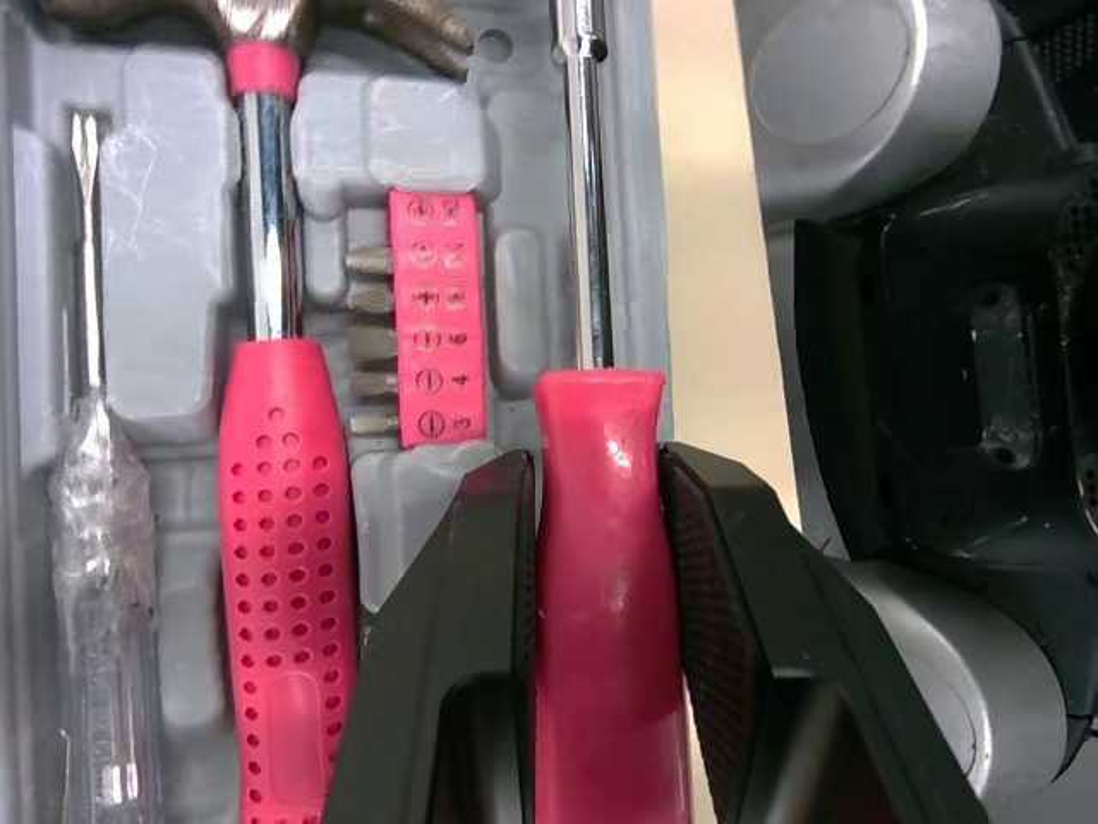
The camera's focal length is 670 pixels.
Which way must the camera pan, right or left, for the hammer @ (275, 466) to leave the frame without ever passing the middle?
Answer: Right.
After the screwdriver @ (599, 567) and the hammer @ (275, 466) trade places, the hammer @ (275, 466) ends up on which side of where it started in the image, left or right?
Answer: Right.
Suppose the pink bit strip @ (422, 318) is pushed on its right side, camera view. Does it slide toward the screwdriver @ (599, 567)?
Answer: No.
